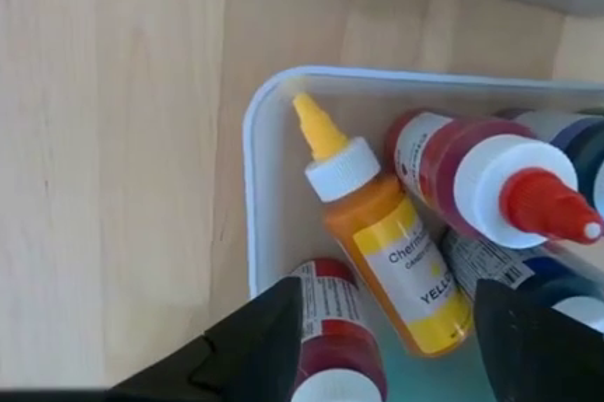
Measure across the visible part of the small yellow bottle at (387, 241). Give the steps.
Real size: about 12.1 cm
Opposite edges: (294, 101), (456, 345)
Size in the image = sqrt((456 - 294)^2 + (345 - 101)^2) = 293 px
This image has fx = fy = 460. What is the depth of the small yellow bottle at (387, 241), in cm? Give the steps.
Depth = focal length * real size / size in the image = 460 * 12.1 / 293 = 19.0 cm
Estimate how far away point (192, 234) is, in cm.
20.2
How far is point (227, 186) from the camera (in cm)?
19.8
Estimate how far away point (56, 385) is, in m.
0.22
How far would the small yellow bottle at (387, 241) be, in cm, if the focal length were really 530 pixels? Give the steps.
Depth = focal length * real size / size in the image = 530 * 12.1 / 293 = 21.9 cm
